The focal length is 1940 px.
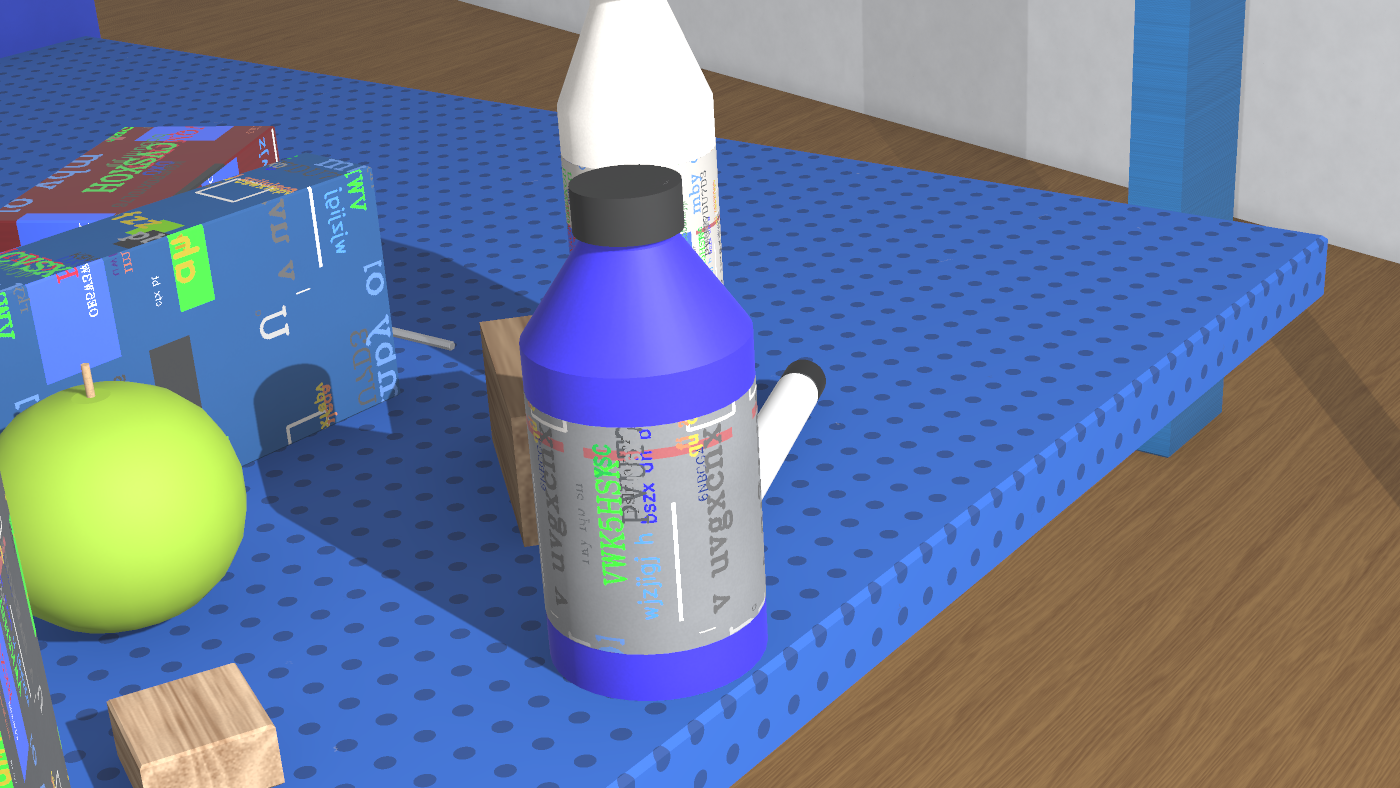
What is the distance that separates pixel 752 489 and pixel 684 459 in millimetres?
31

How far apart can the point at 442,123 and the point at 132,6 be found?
479.1 centimetres

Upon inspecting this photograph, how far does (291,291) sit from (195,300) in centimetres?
4.1

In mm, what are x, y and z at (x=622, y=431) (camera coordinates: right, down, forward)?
(-20, 10, 504)

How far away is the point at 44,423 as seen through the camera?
0.560 m

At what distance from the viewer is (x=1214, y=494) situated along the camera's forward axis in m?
2.426

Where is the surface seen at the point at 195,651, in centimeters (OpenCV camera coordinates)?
(-15.0, 7.7, 57.6)

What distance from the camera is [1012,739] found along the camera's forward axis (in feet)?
6.435

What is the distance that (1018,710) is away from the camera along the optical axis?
6.590 feet

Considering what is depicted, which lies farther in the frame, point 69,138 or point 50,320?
point 69,138

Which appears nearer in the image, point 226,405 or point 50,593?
point 50,593

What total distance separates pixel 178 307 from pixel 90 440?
10.9 centimetres

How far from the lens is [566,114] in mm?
656

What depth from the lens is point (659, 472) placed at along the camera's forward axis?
0.509 meters

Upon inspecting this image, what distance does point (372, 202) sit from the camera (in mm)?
711

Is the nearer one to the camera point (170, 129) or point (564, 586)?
point (564, 586)

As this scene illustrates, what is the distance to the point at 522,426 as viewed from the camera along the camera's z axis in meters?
0.608
